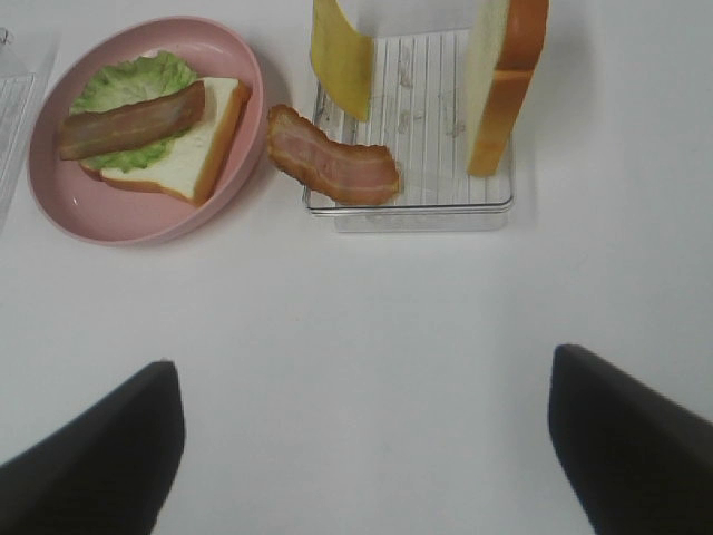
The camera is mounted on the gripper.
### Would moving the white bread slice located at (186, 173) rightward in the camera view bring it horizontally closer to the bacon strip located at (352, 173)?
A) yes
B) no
A

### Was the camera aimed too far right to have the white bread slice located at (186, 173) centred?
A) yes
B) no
A

